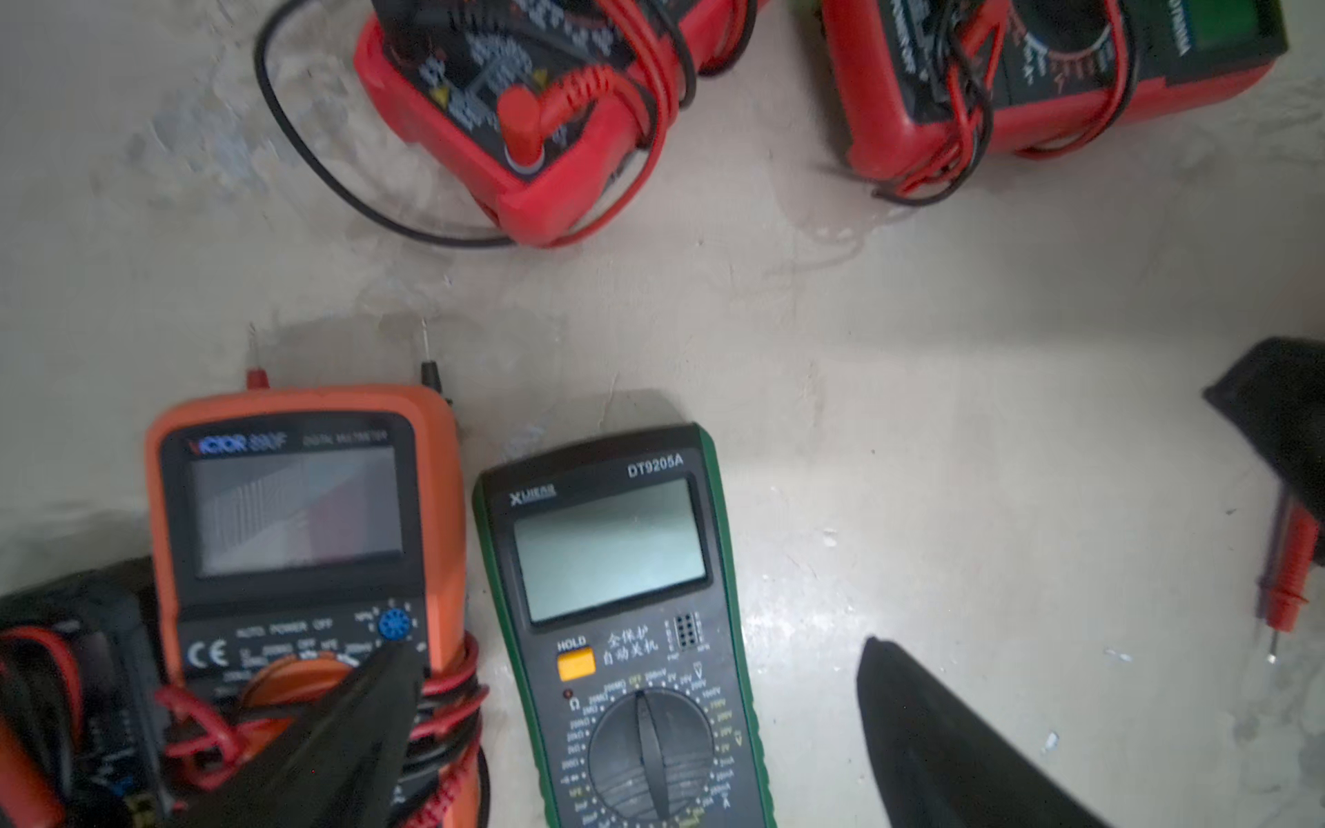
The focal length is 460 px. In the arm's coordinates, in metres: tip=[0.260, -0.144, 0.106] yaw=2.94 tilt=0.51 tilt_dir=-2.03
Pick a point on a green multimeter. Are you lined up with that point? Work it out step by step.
Green multimeter: pixel (609, 546)
Going straight down, the gripper lands at: (615, 565)
Gap right in the picture ≈ -0.001 m
Gap up in the picture ≈ 0.007 m
Picture right, in the arm's axes = (cos(yaw), sin(yaw)) = (cos(2.94), sin(2.94)) = (-0.980, 0.200)
Picture up, in the arm's axes = (-sin(yaw), cos(yaw)) = (-0.200, -0.980)
Move = gap right · picture right + gap up · picture up = -0.001 · (-0.980, 0.200) + 0.007 · (-0.200, -0.980) = (0.000, -0.007) m
New position = tip + move = (0.260, -0.144) + (0.000, -0.007) = (0.260, -0.151) m
Length of the move = √(0.000² + (-0.007)²) = 0.007 m
Lined up (within 0.02 m)? 0.007 < 0.02, so yes
